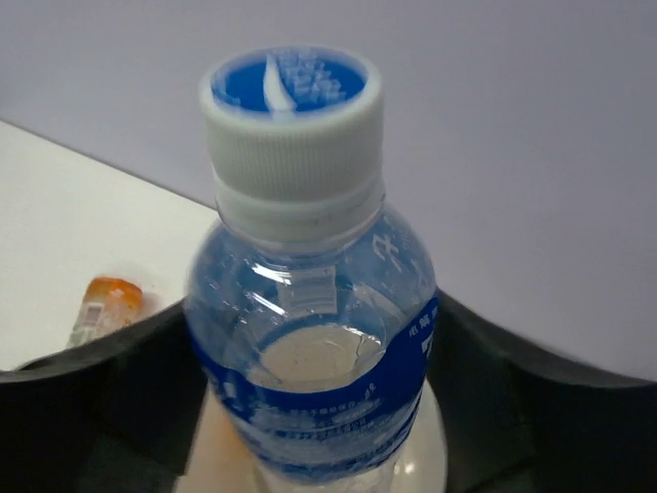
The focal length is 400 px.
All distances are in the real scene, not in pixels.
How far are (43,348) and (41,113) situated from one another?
0.375 meters

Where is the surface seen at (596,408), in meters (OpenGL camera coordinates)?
(0.031, -0.020, -0.048)

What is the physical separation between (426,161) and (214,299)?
0.283 m

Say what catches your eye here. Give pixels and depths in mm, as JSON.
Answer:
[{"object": "white-and-blue cap", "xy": [296, 149], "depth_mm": 94}]

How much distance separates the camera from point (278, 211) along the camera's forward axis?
104 mm

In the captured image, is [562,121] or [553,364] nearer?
[553,364]

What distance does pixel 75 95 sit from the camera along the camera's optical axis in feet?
1.774

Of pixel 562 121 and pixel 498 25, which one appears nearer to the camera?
pixel 498 25

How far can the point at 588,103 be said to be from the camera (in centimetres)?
25.9

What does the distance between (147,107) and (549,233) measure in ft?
1.545

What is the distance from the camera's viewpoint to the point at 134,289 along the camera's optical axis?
1.682 ft

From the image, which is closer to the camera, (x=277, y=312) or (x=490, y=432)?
(x=490, y=432)

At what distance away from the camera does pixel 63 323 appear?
535mm

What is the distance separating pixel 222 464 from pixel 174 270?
30.7 cm

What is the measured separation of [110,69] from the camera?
460mm

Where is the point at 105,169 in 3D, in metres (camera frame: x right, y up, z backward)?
(-0.387, 0.122, -0.665)

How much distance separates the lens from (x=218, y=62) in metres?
0.375

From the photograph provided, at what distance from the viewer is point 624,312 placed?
40.5 centimetres
